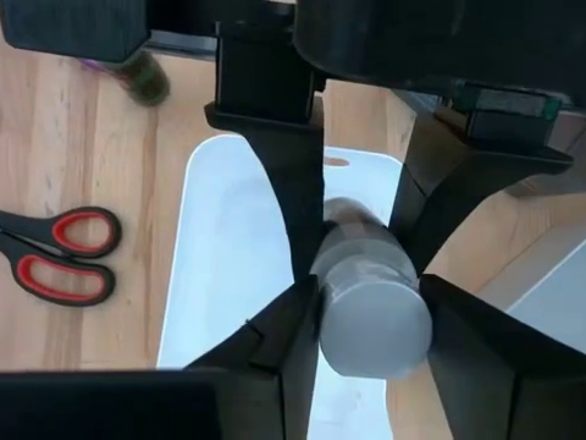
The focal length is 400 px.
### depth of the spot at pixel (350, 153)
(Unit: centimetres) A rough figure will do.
It's roughly 24 centimetres from the lens.

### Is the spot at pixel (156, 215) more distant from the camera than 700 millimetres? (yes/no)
no

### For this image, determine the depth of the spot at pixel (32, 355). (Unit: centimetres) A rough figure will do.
Roughly 30 centimetres from the viewpoint.

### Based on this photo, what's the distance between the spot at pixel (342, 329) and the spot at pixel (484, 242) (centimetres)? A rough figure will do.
Around 27 centimetres, point to point.

